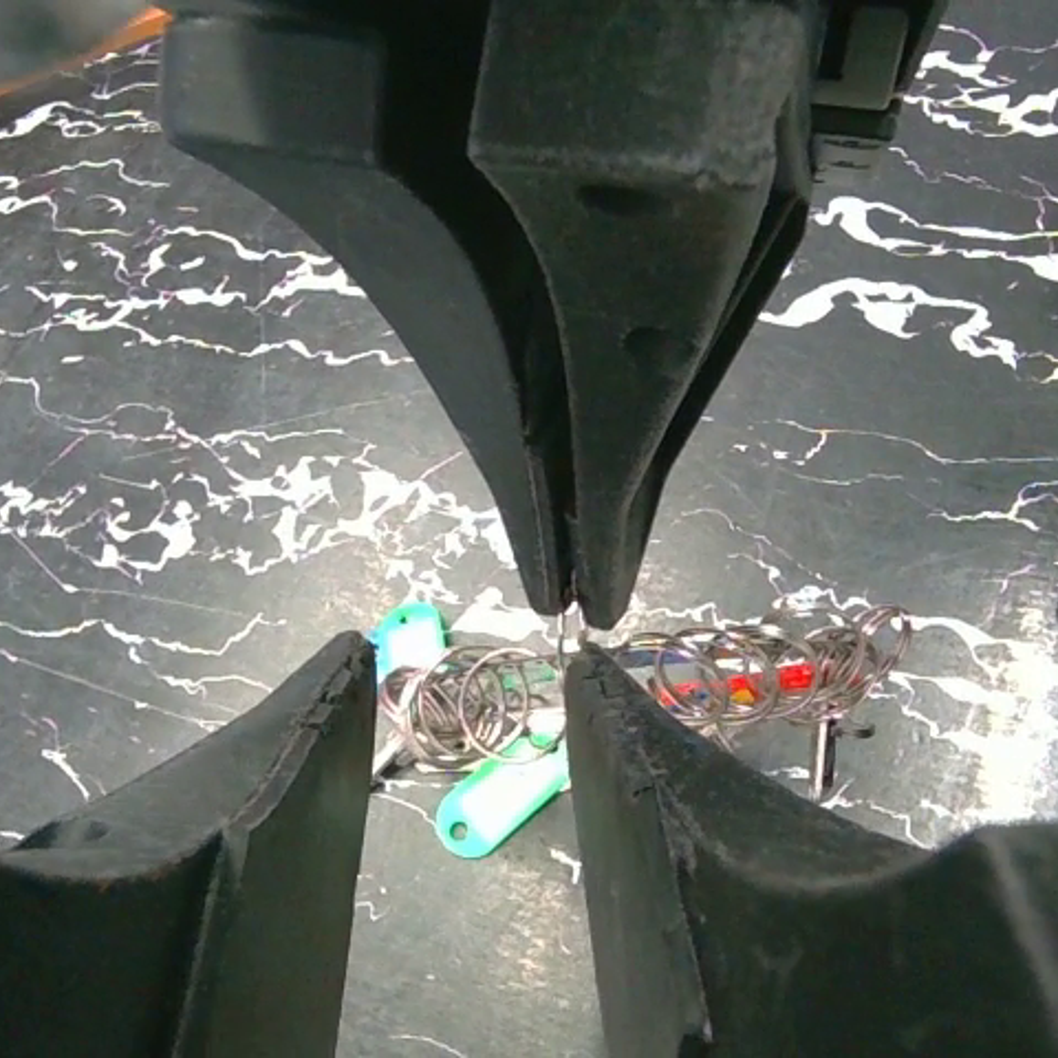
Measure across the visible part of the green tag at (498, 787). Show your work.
Real span ≈ 2.2 cm
Endpoints: (479, 766), (526, 820)
Span in the image = sqrt((526 - 479)^2 + (820 - 766)^2) = 72 px
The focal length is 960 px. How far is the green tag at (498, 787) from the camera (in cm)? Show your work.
Depth = focal length * real span / span in the image = 960 * 2.2 / 72 = 29.3 cm
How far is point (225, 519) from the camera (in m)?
0.37
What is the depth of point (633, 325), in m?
0.10
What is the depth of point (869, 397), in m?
0.33
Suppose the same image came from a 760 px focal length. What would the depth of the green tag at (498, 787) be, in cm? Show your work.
Depth = focal length * real span / span in the image = 760 * 2.2 / 72 = 23.2 cm
